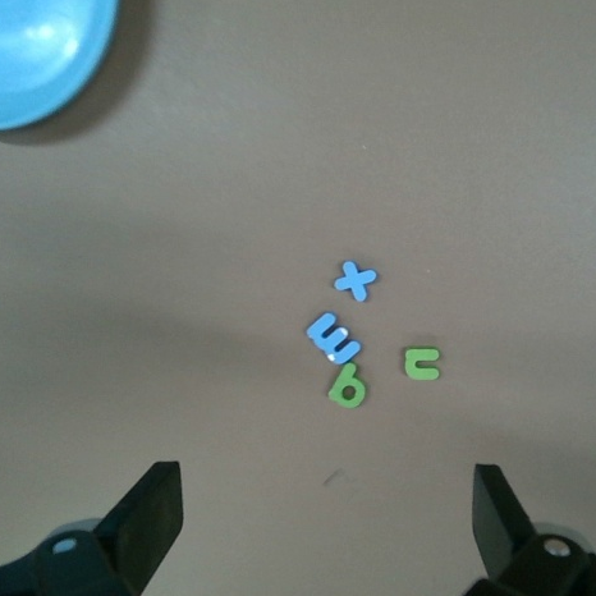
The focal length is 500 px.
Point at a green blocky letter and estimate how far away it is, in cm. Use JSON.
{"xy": [347, 383], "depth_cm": 36.9}
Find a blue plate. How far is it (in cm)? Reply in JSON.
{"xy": [23, 50], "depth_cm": 34.0}
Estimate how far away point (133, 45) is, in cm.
34.1
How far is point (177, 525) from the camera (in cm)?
14.6
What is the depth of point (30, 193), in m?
0.36
